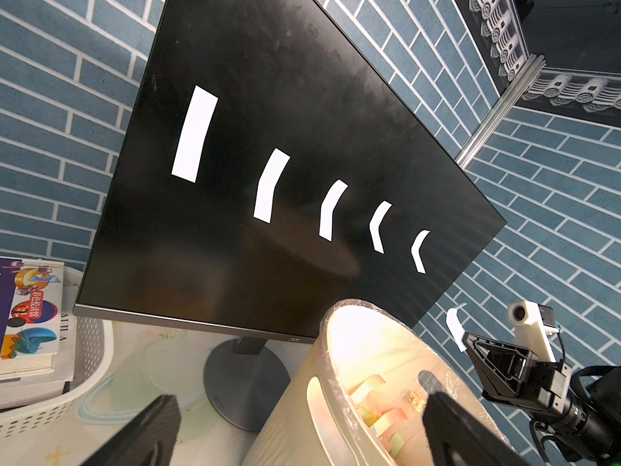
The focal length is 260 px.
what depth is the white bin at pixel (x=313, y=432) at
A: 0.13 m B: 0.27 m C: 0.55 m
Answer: B
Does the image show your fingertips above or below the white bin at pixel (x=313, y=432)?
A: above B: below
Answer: A
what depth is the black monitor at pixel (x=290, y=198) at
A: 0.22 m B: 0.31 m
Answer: B
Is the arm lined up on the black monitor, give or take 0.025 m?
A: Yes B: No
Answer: A
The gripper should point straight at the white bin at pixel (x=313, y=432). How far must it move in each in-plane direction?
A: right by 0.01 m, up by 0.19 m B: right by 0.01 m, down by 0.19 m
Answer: B
